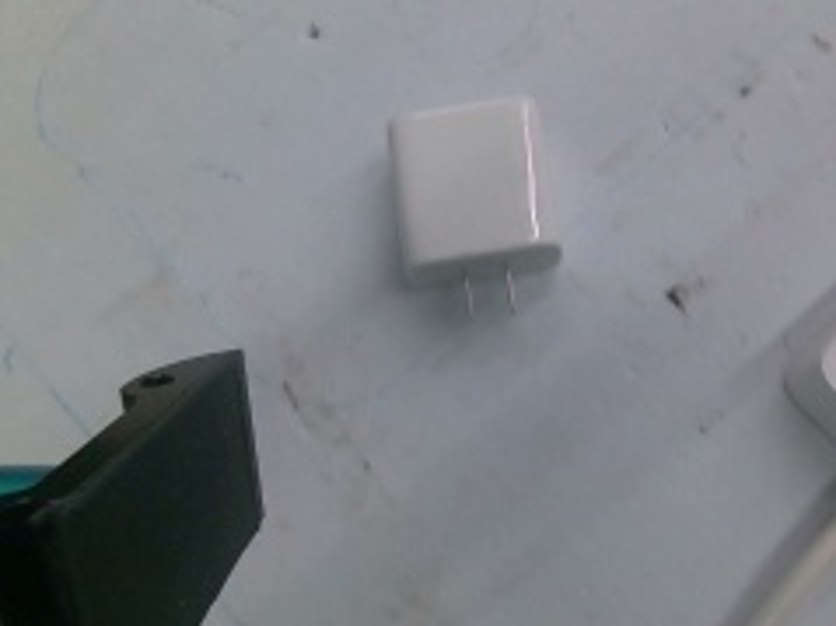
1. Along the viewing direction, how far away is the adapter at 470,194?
The depth is 22.2 centimeters.
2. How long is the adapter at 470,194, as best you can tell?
It's 6.3 centimeters long.
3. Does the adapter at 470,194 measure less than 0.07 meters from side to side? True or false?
True
